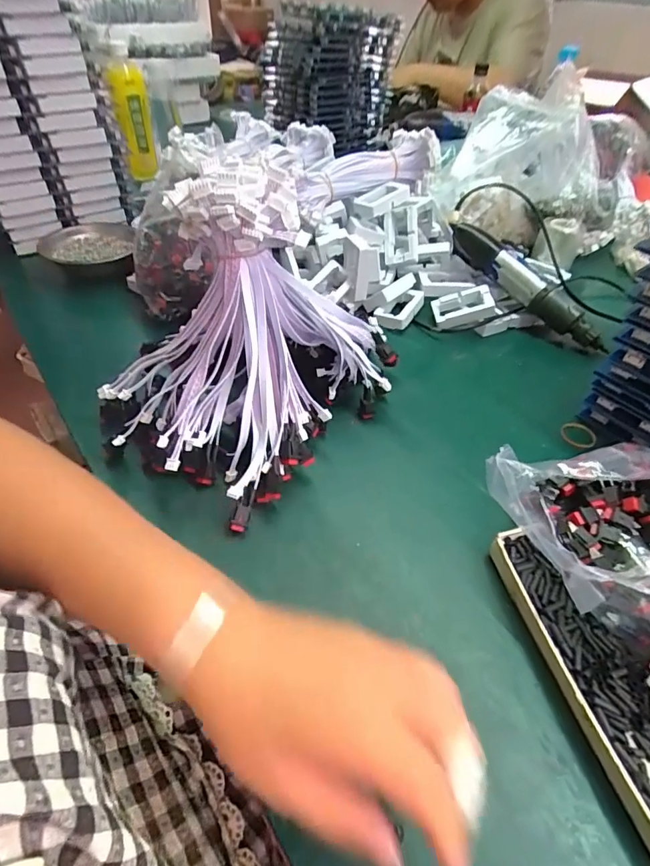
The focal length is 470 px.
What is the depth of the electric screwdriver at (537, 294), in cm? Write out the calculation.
Edges: (450, 227), (605, 350)
Physical span parallel to the image plane ≈ 23.8 cm
Apparent span = sqrt((605 - 450)^2 + (350 - 227)^2) = 198 px
Distance = focal length * physical span / apparent span = 470 * 23.8 / 198 = 56.5 cm
